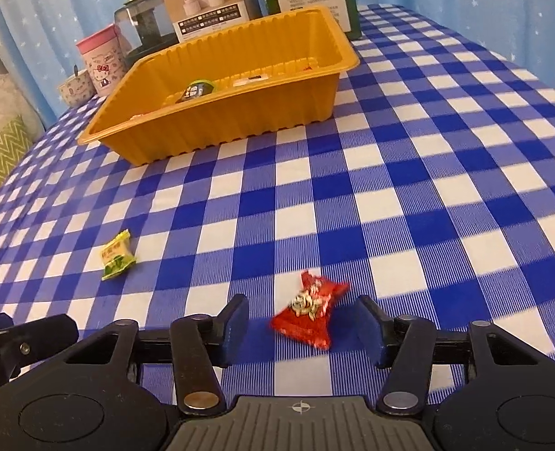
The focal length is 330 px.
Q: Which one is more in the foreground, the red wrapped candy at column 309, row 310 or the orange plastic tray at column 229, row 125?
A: the red wrapped candy
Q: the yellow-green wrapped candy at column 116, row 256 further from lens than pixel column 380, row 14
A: no
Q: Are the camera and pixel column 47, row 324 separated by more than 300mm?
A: no
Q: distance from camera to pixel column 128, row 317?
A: 20.5cm
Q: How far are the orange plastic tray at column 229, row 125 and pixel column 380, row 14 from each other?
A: 47.3cm
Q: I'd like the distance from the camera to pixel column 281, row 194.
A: 24.7cm
